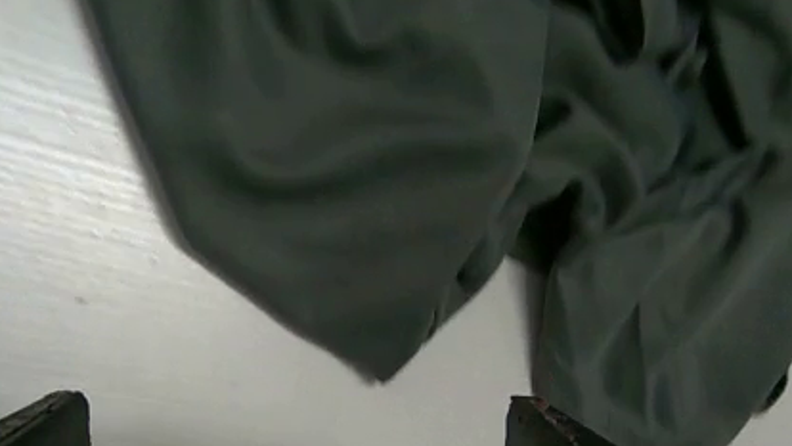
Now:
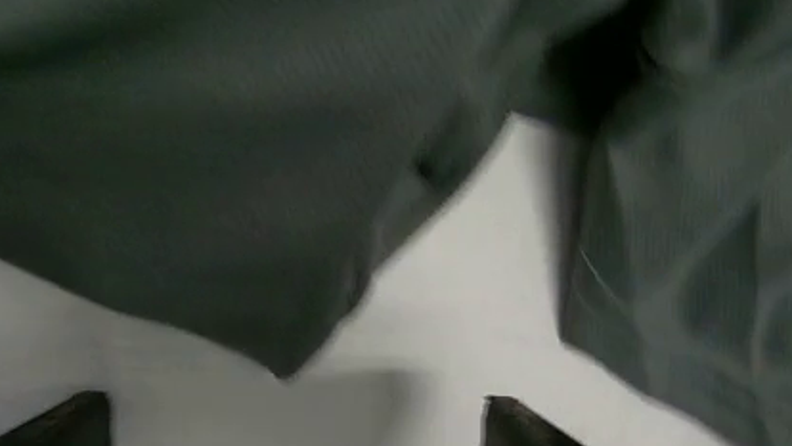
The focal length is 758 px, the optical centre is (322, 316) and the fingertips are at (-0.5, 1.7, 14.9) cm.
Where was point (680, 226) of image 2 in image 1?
[598, 320]
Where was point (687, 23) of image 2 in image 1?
[591, 208]
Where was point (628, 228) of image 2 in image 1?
[569, 320]
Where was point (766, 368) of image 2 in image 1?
[657, 427]
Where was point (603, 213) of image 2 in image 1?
[555, 312]
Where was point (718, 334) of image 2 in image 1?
[625, 397]
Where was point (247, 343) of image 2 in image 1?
[364, 358]
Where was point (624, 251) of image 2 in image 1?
[568, 335]
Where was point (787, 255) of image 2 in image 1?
[659, 345]
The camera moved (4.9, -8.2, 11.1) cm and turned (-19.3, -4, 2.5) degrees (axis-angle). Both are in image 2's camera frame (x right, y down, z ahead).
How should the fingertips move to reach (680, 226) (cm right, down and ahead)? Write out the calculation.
In image 1: (598, 320)
Lens distortion: small
Without the rotation = (598, 320) rotated by (19.3, 4, -2.5) degrees = (673, 36)
Shift in y = 36 - 226 = -190 px
Pixels from centre = 36 - 316 = -280 px
Depth = (focal length * move down - pixels from centre * move ahead) / shift = (758 * (-8.2) - (-280) * 11.1) / (-190) = (-6215.6 - (-3108)) / (-190) = -3107.6 / (-190) = 16.4 cm
Right of the camera = (x - centre x) * depth / focal length = (680 - 322) * 16.4 / 758 = 7.7 cm
Down from the camera = (y - centre y) * depth / focal length = (226 - 316) * 16.4 / 758 = -1.9 cm
Offset = (right, down, depth) - fingertips = (7.7, -1.9, 16.4) - (-0.5, 1.7, 14.9) = (8.2, -3.6, 1.5) cm
Between the fingers? no
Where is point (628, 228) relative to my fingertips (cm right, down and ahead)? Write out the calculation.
In image 1: (569, 320)
Lens distortion: small
Without the rotation = (569, 320) rotated by (19.3, 4, -2.5) degrees = (641, 38)
Shift in y = 38 - 228 = -190 px
Pixels from centre = 38 - 316 = -278 px
Depth = (focal length * move down - pixels from centre * move ahead) / shift = (758 * (-8.2) - (-278) * 11.1) / (-190) = (-6215.6 - (-3085.8)) / (-190) = -3129.8 / (-190) = 16.5 cm
Right of the camera = (x - centre x) * depth / focal length = (628 - 322) * 16.5 / 758 = 6.7 cm
Down from the camera = (y - centre y) * depth / focal length = (228 - 316) * 16.5 / 758 = -1.9 cm
Offset = (right, down, depth) - fingertips = (6.7, -1.9, 16.5) - (-0.5, 1.7, 14.9) = (7.2, -3.6, 1.6) cm
Between the fingers? no
